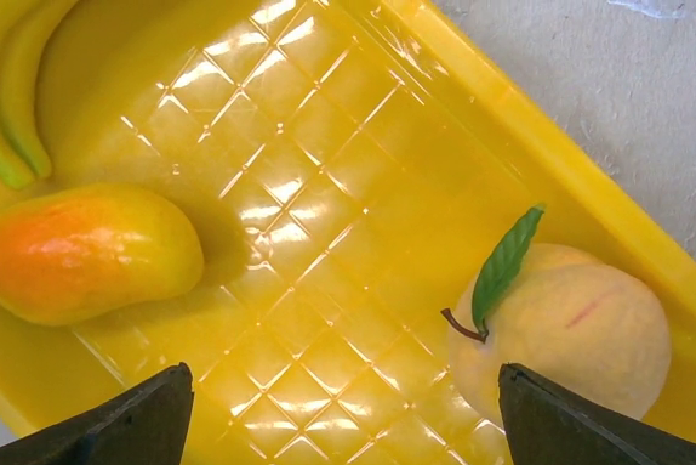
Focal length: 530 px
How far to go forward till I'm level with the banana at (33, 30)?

approximately 16.6 centimeters

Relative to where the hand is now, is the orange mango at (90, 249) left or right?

left

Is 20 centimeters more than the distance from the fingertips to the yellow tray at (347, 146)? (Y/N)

Y

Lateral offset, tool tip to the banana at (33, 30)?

14.1 centimeters to the left

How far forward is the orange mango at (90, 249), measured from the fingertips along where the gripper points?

approximately 8.5 centimeters

